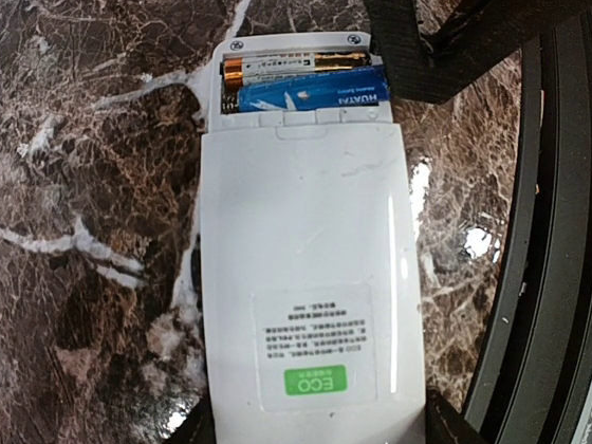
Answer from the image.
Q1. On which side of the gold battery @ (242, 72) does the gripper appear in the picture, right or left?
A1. Right

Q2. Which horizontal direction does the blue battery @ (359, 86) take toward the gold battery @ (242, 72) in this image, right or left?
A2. Left

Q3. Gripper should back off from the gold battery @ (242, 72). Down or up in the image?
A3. Down

